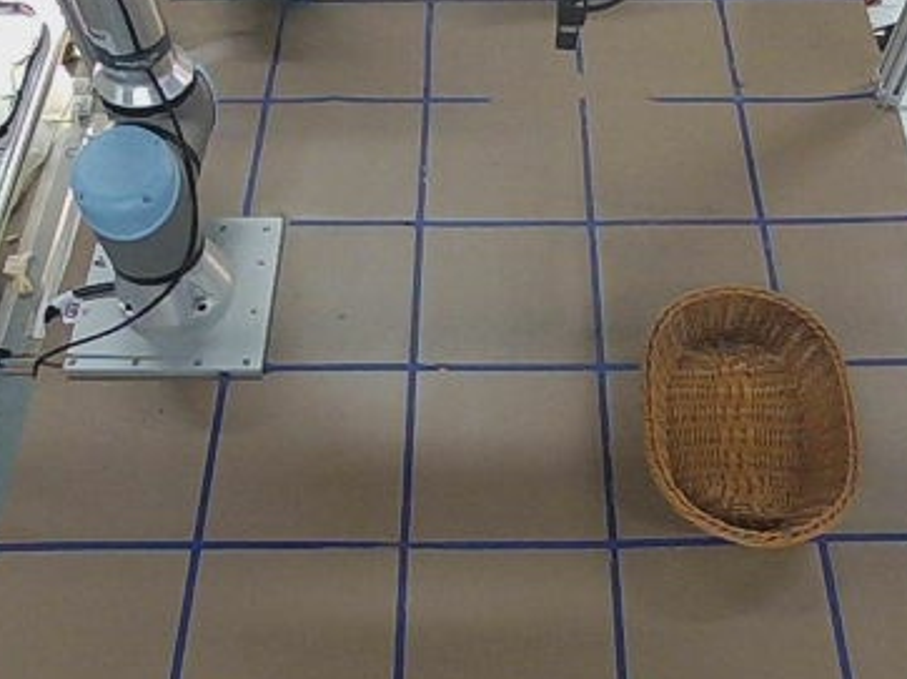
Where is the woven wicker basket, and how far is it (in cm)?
(750, 392), 114.1 cm
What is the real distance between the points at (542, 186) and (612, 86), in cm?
23.8
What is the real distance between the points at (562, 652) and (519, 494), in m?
0.193
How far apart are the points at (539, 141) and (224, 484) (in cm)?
69.2
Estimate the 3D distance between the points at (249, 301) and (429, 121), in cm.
41.4
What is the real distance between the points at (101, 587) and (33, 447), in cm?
21.4
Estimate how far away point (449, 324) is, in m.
1.218
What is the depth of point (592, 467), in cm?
111.1
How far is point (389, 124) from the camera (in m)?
1.399
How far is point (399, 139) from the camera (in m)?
1.391
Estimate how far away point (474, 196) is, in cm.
132.5
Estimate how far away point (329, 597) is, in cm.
103.3
